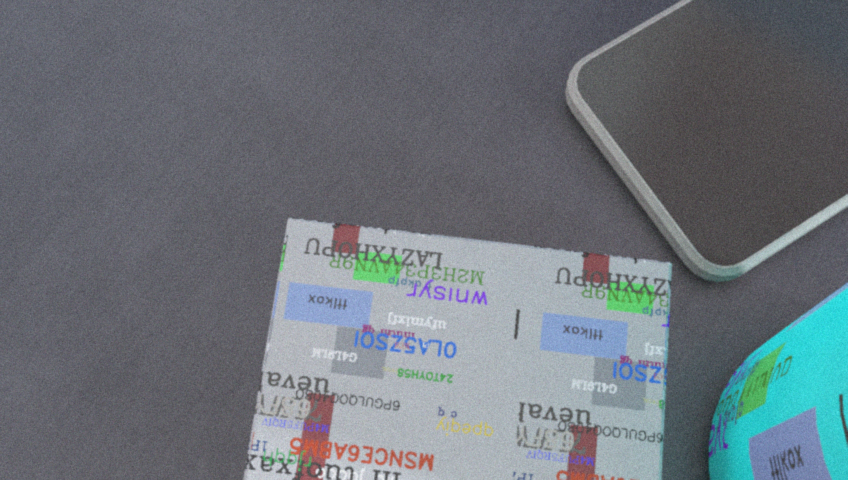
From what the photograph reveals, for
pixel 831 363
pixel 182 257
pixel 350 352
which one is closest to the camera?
pixel 831 363

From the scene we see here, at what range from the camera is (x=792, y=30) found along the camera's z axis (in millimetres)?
280

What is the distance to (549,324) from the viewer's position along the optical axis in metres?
0.23

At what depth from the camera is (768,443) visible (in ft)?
0.67

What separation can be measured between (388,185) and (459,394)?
2.62 inches

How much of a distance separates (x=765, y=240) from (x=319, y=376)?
114 millimetres

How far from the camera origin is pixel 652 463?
22.6 centimetres

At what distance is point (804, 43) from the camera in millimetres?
279

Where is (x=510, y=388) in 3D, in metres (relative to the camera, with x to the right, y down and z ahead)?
(0.019, 0.032, 0.231)

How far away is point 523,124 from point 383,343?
78 millimetres

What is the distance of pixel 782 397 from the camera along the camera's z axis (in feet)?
0.65

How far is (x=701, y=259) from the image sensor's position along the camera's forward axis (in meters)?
0.26

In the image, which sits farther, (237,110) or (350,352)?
(237,110)

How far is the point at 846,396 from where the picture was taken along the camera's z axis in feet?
0.55

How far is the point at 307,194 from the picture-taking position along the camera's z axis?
0.27m

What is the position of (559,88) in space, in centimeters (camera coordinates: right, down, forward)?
(3.6, -4.0, 28.3)

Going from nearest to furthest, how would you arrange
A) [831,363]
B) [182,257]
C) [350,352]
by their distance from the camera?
[831,363] → [350,352] → [182,257]

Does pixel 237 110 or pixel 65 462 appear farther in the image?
pixel 237 110

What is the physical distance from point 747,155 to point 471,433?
103 mm

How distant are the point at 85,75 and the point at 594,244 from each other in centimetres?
14.1

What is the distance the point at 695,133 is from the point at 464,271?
0.248ft

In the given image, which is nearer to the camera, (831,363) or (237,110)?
(831,363)

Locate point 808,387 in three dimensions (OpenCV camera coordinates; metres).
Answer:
(0.067, 0.026, 0.186)
